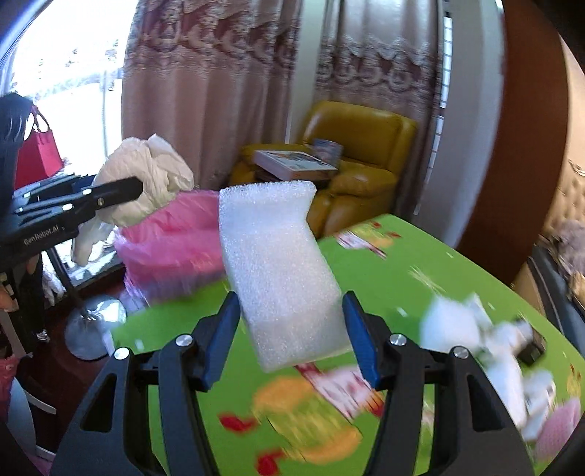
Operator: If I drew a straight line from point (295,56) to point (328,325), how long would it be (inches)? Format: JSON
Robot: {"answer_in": 68.4}
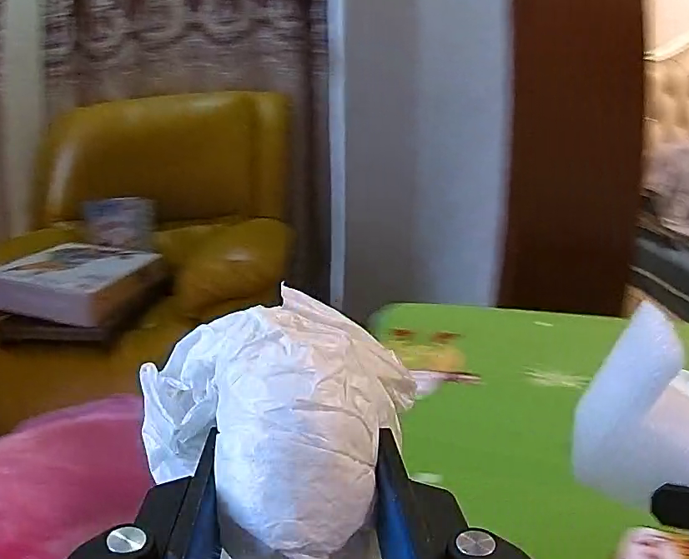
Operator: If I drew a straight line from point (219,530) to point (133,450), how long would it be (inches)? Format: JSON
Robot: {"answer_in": 11.4}
